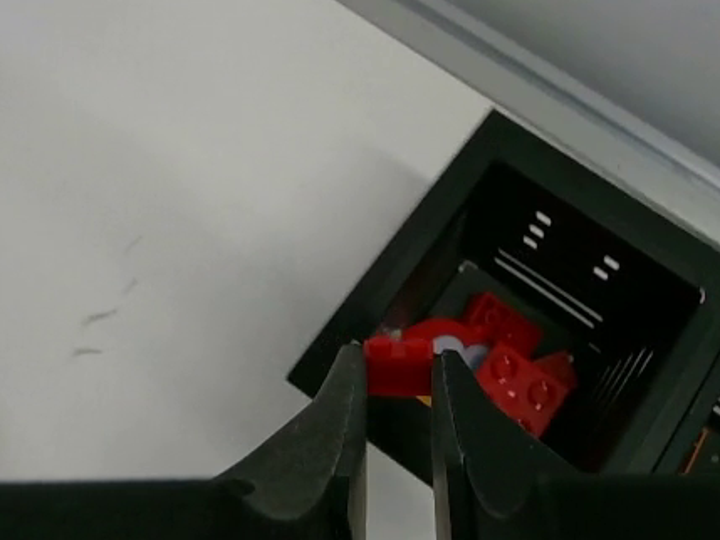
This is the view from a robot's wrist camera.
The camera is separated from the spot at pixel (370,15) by 15.4 inches.
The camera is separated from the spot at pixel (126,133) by 14.2 inches.
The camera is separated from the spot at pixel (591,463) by 7.3 inches.
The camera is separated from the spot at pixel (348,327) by 7.6 inches.
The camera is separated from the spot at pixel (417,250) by 7.8 inches.
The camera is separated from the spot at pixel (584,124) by 14.5 inches.
